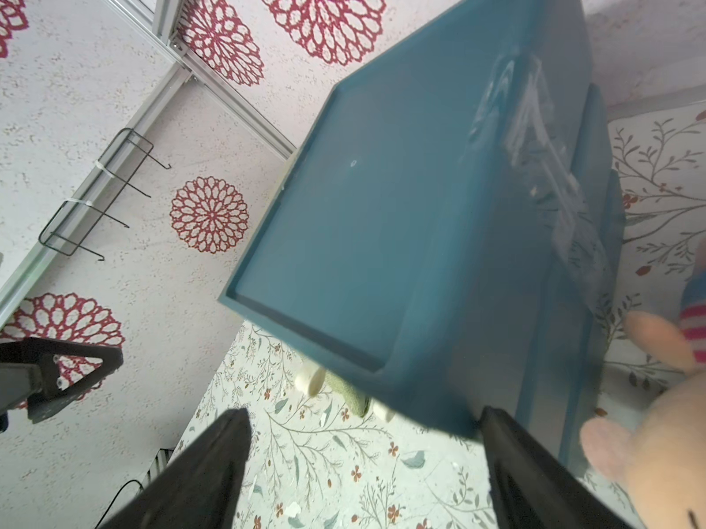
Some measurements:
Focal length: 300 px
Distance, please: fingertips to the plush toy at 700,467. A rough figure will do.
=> About 6 inches
